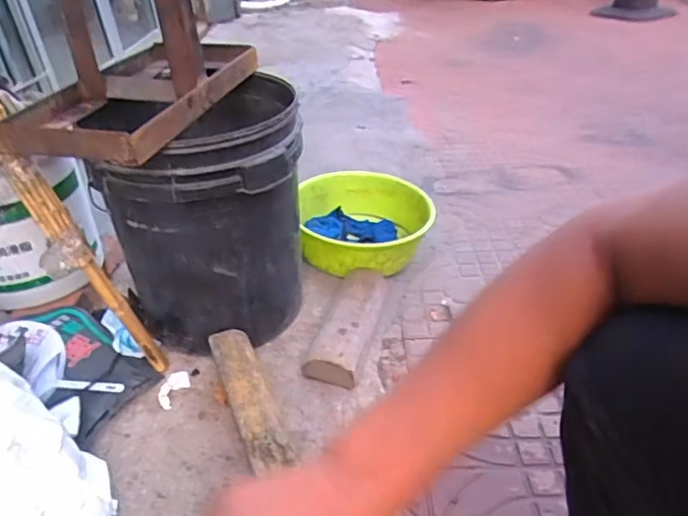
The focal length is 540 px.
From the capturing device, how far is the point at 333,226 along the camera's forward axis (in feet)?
4.371

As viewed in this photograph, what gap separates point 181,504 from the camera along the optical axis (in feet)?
2.474

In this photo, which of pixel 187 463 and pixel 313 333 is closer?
pixel 187 463

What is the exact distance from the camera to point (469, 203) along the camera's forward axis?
160.1 centimetres

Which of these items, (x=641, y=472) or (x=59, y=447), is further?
(x=59, y=447)

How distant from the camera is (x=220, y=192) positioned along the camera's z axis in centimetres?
79.4

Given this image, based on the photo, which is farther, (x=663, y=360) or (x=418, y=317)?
(x=418, y=317)

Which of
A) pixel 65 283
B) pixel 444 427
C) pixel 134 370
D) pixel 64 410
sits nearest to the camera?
pixel 444 427

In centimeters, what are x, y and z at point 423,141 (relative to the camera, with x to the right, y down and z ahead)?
(29.7, -43.4, 203.0)

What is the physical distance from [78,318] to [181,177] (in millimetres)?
431

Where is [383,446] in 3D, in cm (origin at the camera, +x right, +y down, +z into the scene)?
(2.6, 12.4, 35.6)

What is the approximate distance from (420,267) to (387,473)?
96.1 centimetres

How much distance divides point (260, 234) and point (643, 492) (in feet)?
2.261

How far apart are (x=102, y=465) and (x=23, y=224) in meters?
0.446

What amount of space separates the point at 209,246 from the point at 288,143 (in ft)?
0.666

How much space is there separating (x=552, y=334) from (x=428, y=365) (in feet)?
0.278

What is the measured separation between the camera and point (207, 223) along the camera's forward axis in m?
0.826

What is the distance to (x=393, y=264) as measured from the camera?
1190 mm

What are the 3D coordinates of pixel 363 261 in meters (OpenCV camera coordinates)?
(0.042, 0.007, 1.143)

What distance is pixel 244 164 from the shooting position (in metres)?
0.775

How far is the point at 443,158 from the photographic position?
190.0 centimetres

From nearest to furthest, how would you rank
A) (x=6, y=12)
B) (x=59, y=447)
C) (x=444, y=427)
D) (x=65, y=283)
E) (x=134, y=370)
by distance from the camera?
(x=444, y=427)
(x=59, y=447)
(x=134, y=370)
(x=65, y=283)
(x=6, y=12)

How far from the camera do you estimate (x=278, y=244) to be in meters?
0.941
